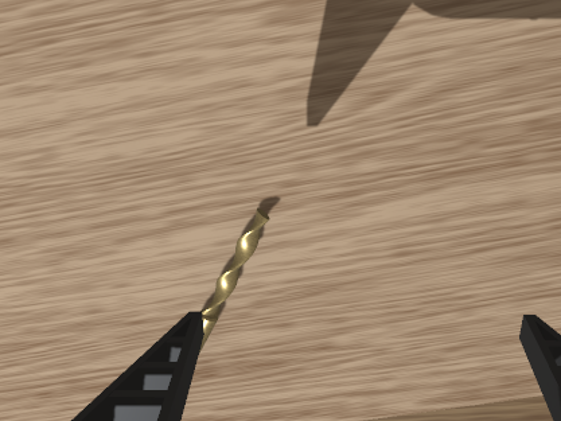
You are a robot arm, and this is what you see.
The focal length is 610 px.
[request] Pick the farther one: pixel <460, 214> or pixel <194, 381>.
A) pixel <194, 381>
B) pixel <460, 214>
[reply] A
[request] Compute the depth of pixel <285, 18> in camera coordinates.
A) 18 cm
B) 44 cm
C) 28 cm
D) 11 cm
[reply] A
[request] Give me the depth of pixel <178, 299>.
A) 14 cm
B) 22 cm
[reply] B
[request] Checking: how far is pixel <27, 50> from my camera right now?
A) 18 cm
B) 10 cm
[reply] A
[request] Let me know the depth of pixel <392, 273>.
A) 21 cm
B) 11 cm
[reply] A
